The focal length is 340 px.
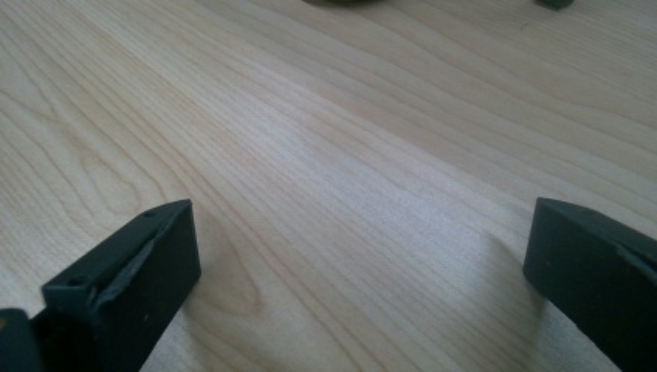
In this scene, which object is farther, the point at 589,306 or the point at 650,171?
the point at 650,171

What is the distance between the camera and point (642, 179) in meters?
0.144

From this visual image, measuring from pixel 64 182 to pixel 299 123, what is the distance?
0.103m

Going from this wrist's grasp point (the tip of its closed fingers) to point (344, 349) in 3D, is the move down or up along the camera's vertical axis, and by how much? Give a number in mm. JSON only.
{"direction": "down", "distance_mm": 48}

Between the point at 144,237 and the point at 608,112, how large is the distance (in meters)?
0.200

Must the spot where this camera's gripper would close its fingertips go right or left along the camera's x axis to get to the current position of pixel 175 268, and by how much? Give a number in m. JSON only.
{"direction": "left", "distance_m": 0.046}

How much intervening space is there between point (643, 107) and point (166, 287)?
217 mm

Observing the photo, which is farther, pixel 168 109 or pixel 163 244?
pixel 168 109

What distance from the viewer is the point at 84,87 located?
16.6 centimetres

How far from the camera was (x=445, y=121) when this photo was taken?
15.7 centimetres

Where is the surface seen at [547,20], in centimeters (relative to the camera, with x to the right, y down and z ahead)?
(12.5, -9.4, 19.1)

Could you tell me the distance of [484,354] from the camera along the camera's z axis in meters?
0.113

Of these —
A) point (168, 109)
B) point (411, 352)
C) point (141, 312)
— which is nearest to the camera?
point (141, 312)

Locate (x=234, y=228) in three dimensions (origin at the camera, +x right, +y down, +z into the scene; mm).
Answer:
(-37, 17, 132)

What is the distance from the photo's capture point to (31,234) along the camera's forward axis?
0.130 metres

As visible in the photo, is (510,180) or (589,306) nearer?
(589,306)

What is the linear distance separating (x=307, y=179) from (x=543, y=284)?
0.090 metres

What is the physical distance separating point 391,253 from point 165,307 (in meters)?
0.080

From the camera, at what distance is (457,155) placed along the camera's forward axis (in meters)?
0.148

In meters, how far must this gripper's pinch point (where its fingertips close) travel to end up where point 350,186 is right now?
0.030

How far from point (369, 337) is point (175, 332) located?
62 millimetres

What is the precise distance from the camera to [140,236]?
0.238ft

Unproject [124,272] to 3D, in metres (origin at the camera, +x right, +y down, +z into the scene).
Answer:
(-0.040, 0.017, 0.066)

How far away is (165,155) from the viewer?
0.147 m

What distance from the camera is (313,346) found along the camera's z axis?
0.372 ft

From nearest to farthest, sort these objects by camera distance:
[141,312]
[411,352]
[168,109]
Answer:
[141,312]
[411,352]
[168,109]

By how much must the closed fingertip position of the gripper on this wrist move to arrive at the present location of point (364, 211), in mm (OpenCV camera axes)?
(6, 4, 24)
